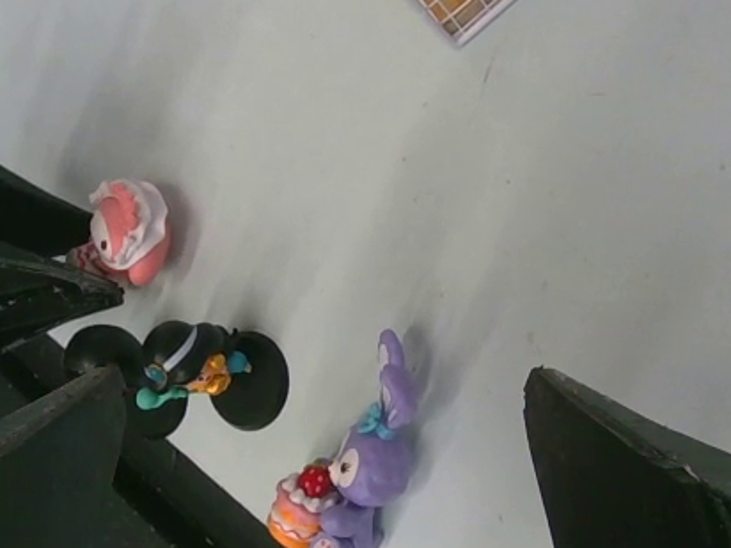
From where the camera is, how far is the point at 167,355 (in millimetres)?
280

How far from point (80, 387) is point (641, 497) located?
96mm

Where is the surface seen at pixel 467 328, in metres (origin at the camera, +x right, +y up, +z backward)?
(0.040, -0.022, -0.279)

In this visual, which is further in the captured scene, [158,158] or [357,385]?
[158,158]

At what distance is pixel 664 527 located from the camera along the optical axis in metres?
0.09

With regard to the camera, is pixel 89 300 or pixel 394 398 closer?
pixel 394 398

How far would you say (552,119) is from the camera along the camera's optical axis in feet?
0.90

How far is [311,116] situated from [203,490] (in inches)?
7.57

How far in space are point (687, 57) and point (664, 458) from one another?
0.20 meters

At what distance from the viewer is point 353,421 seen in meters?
0.30

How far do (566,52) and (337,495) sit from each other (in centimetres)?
19.3

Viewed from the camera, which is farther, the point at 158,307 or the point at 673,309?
the point at 158,307

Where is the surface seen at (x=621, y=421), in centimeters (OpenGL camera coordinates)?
(4.0, -2.3, -10.9)

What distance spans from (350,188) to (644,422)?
0.22 meters

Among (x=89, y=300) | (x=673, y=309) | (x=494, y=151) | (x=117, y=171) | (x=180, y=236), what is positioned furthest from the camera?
(x=117, y=171)

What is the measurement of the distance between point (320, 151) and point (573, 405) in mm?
224

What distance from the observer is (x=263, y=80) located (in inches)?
13.49

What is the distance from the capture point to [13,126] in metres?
0.44

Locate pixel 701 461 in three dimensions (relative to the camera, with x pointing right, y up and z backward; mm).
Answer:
(44, -25, -92)

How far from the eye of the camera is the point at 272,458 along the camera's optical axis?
317 mm

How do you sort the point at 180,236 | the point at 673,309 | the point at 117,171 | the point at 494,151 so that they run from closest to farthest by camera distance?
the point at 673,309
the point at 494,151
the point at 180,236
the point at 117,171

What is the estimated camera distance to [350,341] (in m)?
0.30

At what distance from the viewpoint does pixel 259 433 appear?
1.055ft
